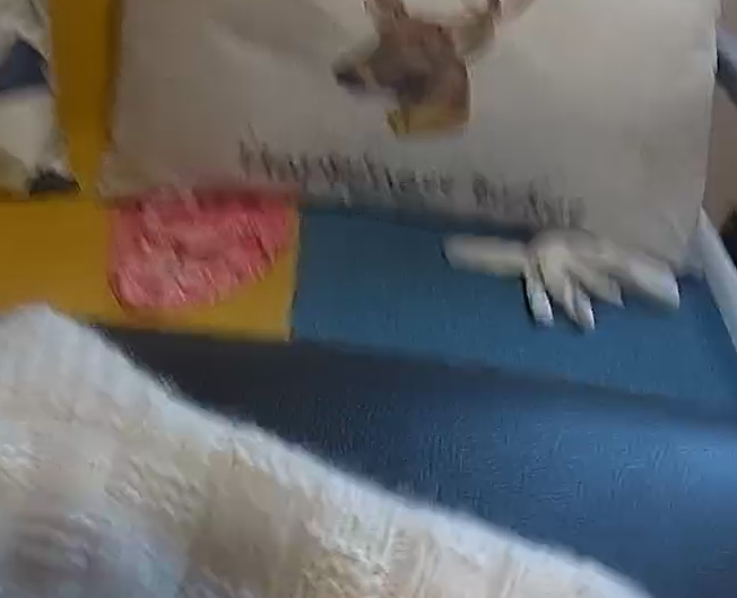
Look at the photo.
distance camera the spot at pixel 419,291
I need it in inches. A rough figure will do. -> Somewhere near 21 inches.
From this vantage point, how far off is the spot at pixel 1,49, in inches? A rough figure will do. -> Estimated at 20 inches.
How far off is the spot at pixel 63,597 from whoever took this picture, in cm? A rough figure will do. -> The spot at pixel 63,597 sits about 13 centimetres away.
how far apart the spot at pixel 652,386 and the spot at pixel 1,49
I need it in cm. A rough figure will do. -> About 57 centimetres, straight-line.
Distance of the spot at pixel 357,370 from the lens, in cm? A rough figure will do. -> The depth is 21 centimetres.
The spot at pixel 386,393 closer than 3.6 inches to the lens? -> No
